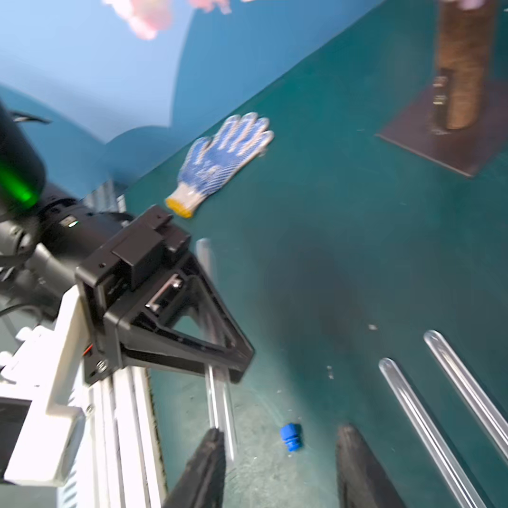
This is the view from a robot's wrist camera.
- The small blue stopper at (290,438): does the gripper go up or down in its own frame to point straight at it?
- Shift down.
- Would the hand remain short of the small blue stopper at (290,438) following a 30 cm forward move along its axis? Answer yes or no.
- no
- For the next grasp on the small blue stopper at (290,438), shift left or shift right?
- It's right for the small blue stopper at (290,438).
